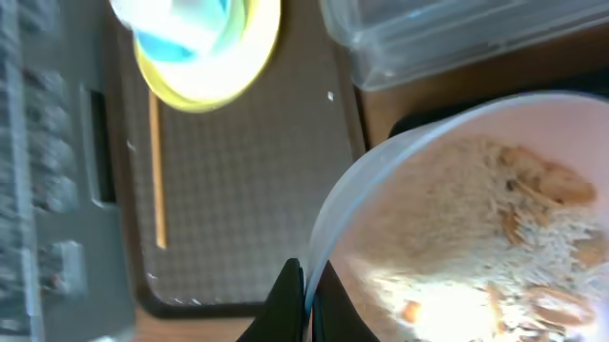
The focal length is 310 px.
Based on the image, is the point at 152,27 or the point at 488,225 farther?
the point at 152,27

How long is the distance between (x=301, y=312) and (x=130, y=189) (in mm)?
384

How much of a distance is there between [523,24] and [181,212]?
14.43 inches

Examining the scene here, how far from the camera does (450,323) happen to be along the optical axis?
118mm

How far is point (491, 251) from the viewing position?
0.12 metres

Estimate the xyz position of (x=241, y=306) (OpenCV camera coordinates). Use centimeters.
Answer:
(-6.7, 14.2, 32.4)

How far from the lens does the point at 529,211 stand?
0.11m

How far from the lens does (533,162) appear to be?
0.11m

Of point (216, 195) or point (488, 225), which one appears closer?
point (488, 225)

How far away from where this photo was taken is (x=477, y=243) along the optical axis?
0.12 meters

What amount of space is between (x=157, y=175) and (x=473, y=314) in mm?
351

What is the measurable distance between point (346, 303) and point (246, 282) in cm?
27.9

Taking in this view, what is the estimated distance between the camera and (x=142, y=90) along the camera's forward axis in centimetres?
37.7

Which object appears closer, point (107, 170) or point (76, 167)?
point (76, 167)

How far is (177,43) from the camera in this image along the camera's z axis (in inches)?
11.83

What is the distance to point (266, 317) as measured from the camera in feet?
0.20

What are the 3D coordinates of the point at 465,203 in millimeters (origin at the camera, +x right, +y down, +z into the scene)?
(61, 12, 117)
